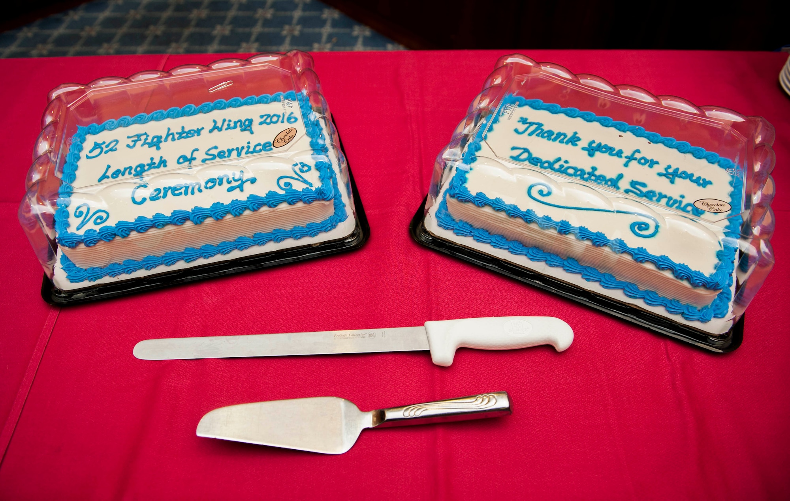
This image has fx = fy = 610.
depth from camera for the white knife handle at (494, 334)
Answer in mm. 554
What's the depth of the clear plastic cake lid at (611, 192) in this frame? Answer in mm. 603
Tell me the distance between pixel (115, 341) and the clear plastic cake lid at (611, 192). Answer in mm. 498
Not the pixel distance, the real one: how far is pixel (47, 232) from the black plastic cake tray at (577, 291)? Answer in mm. 521
